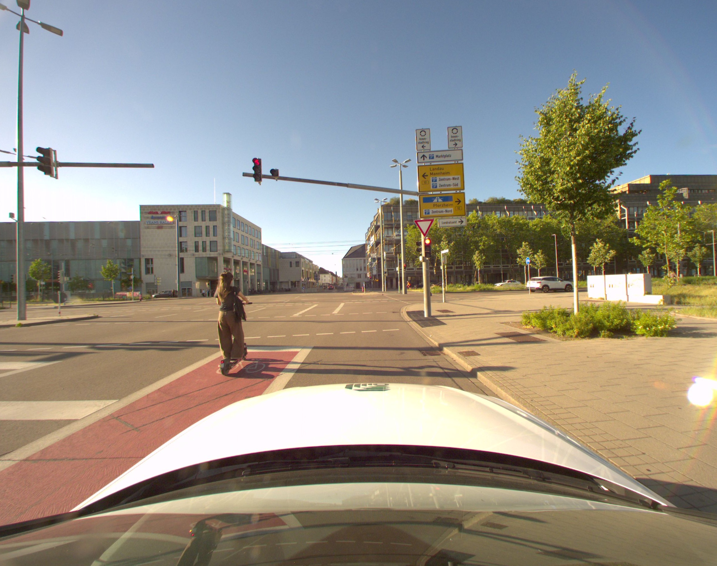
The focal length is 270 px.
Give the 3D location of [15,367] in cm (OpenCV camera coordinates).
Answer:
(-655, 160, 505)

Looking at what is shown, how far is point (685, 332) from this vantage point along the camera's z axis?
5.93 meters

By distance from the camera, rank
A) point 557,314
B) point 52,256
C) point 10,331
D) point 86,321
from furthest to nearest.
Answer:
1. point 52,256
2. point 86,321
3. point 10,331
4. point 557,314

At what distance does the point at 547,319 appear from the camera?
22.4 ft

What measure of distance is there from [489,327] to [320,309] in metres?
9.88

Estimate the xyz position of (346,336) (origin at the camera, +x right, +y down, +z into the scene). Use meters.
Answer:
(-0.49, 1.58, 7.86)

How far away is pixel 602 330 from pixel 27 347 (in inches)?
557

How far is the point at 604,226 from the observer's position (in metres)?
61.6

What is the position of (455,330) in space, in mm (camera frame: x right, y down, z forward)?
(2684, 1428, 7868)

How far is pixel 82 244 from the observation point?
59372mm

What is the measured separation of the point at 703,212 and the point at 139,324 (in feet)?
328

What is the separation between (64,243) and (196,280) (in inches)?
1131

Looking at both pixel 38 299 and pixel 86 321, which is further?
pixel 38 299

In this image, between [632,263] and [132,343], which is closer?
[132,343]

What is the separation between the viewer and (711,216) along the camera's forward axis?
198 feet

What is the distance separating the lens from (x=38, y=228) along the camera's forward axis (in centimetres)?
5874

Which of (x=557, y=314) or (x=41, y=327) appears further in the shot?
(x=41, y=327)

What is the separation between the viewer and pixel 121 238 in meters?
60.1

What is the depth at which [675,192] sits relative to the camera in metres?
17.3

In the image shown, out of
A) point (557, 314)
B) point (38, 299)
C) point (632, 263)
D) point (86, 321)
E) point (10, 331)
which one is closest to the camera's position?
point (557, 314)

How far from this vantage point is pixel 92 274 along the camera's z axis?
59545 mm

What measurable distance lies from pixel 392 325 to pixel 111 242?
77.1 metres

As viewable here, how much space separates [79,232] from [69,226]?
249cm
